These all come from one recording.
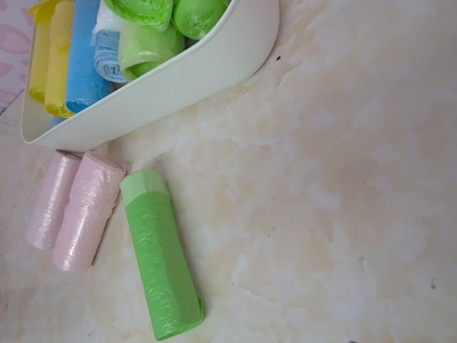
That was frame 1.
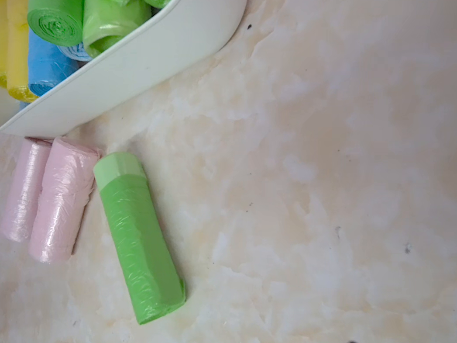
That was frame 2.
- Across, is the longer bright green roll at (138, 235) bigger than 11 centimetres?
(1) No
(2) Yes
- 1
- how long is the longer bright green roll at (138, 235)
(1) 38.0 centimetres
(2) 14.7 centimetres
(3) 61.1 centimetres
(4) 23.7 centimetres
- 2
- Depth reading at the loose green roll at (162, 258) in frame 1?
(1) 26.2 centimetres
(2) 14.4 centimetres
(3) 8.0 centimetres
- 1
